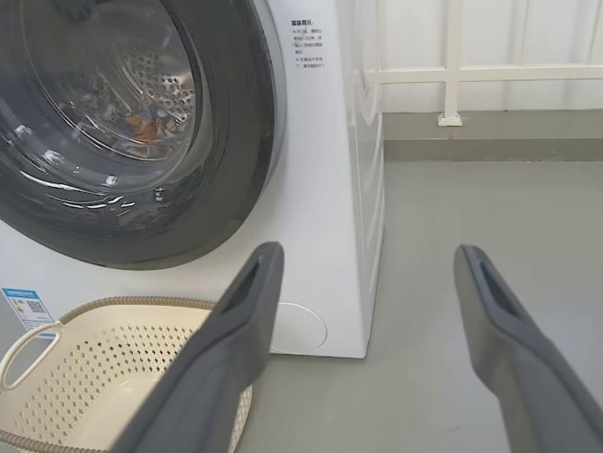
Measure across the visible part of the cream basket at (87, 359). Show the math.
Actual size ≈ 22.6 cm
Edge pixels: (20, 450), (134, 297)
Size in pixels = √((134 - 20)² + (450 - 297)²) = 191 px
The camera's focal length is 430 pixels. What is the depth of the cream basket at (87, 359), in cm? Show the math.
Distance = focal length × actual size / size in pixels = 430 × 22.6 / 191 = 50.9 cm
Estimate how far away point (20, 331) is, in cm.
75.9
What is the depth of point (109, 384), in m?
0.635
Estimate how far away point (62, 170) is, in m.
0.551
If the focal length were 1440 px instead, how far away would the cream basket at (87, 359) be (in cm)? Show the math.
Distance = focal length × actual size / size in pixels = 1440 × 22.6 / 191 = 170.4 cm
